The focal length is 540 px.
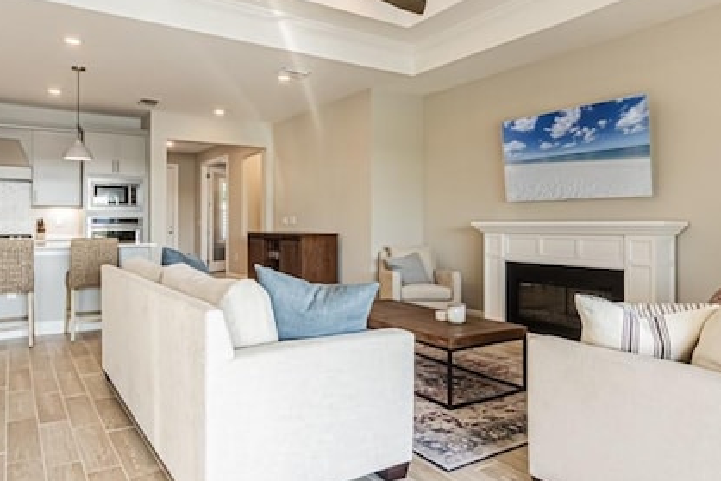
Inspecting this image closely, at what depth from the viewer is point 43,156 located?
22.1 ft

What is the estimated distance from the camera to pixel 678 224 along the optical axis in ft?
13.5

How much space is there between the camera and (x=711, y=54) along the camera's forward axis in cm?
397

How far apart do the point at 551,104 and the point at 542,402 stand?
3.63 meters

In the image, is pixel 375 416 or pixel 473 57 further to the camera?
pixel 473 57

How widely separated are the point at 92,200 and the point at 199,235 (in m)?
3.94

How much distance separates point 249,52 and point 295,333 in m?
3.28

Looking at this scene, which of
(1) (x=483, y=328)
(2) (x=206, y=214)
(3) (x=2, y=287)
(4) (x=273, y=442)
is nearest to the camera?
(4) (x=273, y=442)

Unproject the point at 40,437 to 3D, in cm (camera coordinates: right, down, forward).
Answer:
(-170, 104, 285)

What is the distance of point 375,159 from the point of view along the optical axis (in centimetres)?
613

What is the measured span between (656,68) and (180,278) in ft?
13.0

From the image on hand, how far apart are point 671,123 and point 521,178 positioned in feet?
4.45

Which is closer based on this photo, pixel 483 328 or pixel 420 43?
pixel 483 328

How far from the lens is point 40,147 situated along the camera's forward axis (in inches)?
264

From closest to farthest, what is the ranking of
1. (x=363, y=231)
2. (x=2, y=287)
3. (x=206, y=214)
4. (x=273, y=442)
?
(x=273, y=442)
(x=2, y=287)
(x=363, y=231)
(x=206, y=214)

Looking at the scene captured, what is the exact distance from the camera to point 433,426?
3.00 metres

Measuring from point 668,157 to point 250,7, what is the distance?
11.6ft

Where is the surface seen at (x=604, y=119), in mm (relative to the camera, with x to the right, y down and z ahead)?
(2039, -1014, 4521)

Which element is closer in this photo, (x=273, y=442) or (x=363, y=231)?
(x=273, y=442)

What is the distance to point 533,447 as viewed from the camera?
2.25 meters

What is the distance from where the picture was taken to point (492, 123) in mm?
5642

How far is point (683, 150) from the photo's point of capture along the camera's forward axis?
4169mm

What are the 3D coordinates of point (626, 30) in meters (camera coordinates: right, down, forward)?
(2.15, -1.70, 4.34)
